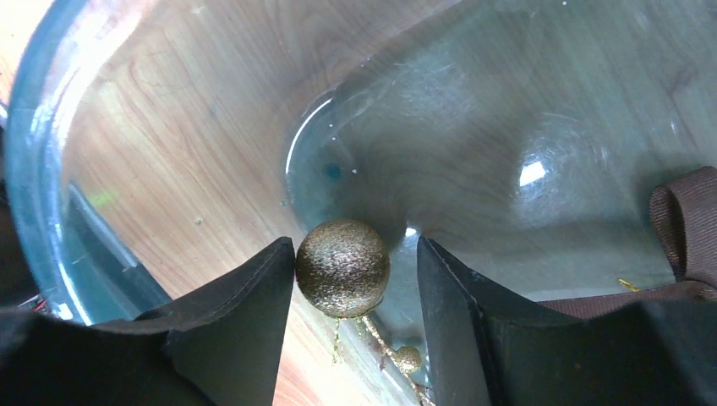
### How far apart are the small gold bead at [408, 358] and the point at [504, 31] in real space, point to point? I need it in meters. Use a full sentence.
Going straight from the small gold bead at [408, 358] to the point at [504, 31] covers 0.147 meters.

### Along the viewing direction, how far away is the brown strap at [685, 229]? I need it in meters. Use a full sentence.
The brown strap at [685, 229] sits 0.115 meters from the camera.

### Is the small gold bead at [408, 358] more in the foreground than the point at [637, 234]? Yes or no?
No

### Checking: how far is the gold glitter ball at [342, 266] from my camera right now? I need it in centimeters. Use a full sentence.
The gold glitter ball at [342, 266] sits 13.1 centimeters from the camera.

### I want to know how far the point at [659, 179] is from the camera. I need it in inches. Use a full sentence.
The z-distance from the camera to the point at [659, 179] is 4.8 inches.

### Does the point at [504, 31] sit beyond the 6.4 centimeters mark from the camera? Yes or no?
Yes

